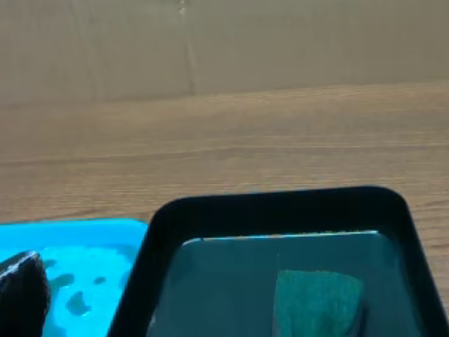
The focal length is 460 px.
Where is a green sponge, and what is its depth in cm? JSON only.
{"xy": [317, 309], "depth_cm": 28.1}
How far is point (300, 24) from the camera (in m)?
0.605
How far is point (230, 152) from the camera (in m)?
0.505
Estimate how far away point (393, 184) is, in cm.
42.0
